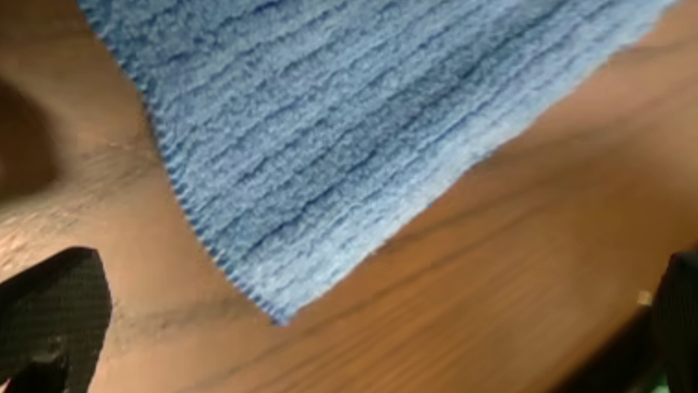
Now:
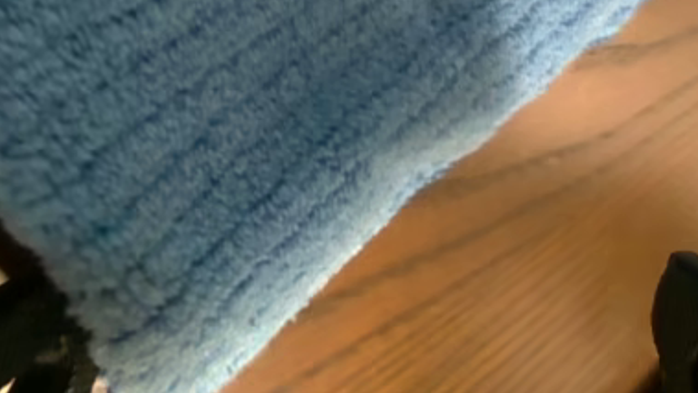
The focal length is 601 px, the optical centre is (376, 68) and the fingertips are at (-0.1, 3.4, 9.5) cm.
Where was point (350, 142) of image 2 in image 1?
[425, 128]
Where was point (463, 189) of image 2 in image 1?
[504, 163]
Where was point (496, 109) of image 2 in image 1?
[535, 106]
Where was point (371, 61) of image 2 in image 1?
[444, 69]
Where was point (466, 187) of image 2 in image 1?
[507, 162]
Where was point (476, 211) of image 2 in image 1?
[512, 180]
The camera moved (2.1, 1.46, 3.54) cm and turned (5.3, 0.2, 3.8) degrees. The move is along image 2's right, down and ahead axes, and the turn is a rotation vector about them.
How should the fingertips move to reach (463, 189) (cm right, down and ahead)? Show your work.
Same point in image 1: (504, 163)
Lens distortion: small
Corrected for the turn = (504, 163) rotated by (-5.3, -0.2, -3.8) degrees = (512, 212)
Parallax in x = 512 - 463 = 49 px
Pixels from centre = 512 - 376 = 136 px
Depth = (focal length * move right - pixels from centre * move ahead) / parallax = (601 * 2.1 - 136 * 3.54) / 49 = (1262.1 - 481.44) / 49 = 780.66 / 49 = 15.9 cm
Right of the camera = (x - centre x) * depth / focal length = (463 - 376) * 15.9 / 601 = 2.3 cm
Down from the camera = (y - centre y) * depth / focal length = (189 - 68) * 15.9 / 601 = 3.2 cm
Offset = (right, down, depth) - fingertips = (2.3, 3.2, 15.9) - (-0.1, 3.4, 9.5) = (2.4, -0.2, 6.4) cm
Would closing now pinch that exact spot? no
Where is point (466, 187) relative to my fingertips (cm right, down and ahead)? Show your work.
Same point in image 1: (507, 162)
Lens distortion: small
Corrected for the turn = (507, 162) rotated by (-5.3, -0.2, -3.8) degrees = (515, 211)
Parallax in x = 515 - 466 = 49 px
Pixels from centre = 515 - 376 = 139 px
Depth = (focal length * move right - pixels from centre * move ahead) / parallax = (601 * 2.1 - 139 * 3.54) / 49 = (1262.1 - 492.06) / 49 = 770.04 / 49 = 15.7 cm
Right of the camera = (x - centre x) * depth / focal length = (466 - 376) * 15.7 / 601 = 2.4 cm
Down from the camera = (y - centre y) * depth / focal length = (187 - 68) * 15.7 / 601 = 3.1 cm
Offset = (right, down, depth) - fingertips = (2.4, 3.1, 15.7) - (-0.1, 3.4, 9.5) = (2.5, -0.3, 6.2) cm
Would closing now pinch that exact spot? no
